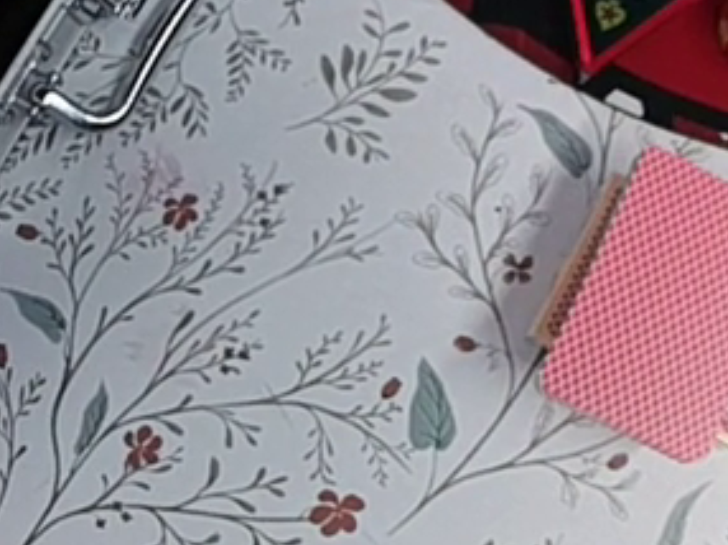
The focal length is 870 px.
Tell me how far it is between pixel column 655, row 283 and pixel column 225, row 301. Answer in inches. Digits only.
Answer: 6.0
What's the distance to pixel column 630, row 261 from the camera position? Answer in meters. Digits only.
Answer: 0.276
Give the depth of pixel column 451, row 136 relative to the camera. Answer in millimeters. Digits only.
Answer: 321
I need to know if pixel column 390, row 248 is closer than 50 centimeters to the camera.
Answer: yep
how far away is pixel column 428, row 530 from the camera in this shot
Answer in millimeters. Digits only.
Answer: 305
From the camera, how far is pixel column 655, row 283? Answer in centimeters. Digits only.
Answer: 27.5
